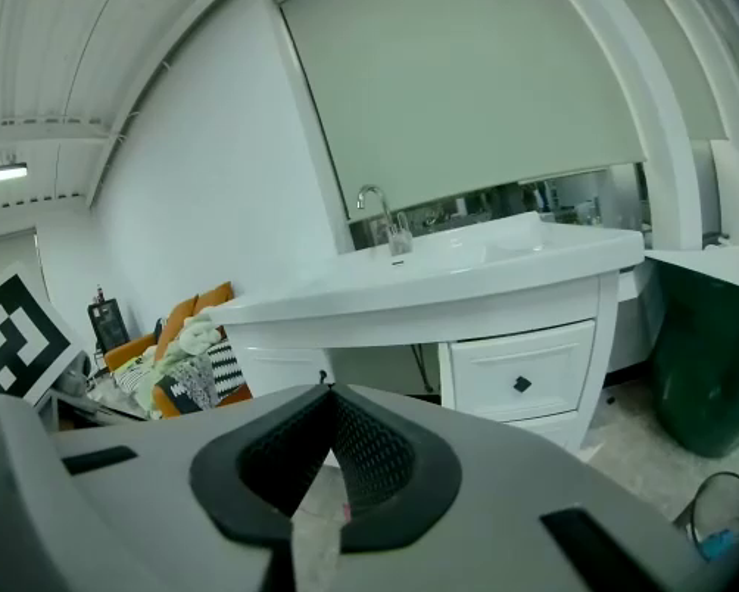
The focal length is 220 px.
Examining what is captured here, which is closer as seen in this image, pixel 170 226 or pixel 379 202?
pixel 379 202

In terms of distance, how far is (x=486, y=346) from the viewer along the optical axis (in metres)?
0.410

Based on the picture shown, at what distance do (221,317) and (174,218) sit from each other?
1376 mm

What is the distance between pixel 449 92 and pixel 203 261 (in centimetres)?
169.2

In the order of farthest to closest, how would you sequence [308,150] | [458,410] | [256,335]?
1. [308,150]
2. [256,335]
3. [458,410]

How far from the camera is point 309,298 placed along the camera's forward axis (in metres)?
0.442

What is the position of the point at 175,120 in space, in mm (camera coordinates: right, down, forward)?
(-1356, -1276, 935)

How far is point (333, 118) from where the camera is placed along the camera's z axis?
2.930ft

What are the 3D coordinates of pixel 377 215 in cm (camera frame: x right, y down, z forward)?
(4.5, -37.7, 101.2)

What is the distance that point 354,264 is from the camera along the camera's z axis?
2.788 ft

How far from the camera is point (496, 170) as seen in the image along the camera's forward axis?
0.797m

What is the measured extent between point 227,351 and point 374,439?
1.114m

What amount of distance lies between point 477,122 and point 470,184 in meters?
0.269

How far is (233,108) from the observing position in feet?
2.677

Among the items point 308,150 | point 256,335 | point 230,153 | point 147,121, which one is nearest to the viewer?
point 256,335

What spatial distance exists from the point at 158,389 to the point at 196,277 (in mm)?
960

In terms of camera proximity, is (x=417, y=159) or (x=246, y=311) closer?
(x=246, y=311)

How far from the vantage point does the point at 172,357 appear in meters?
0.773

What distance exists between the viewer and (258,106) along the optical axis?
787 mm

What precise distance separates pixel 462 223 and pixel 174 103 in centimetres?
213.0

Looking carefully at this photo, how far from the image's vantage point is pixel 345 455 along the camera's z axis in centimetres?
9.1

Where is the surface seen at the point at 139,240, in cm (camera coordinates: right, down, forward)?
(-232.5, -52.9, 148.9)

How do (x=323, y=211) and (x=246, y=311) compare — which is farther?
(x=323, y=211)
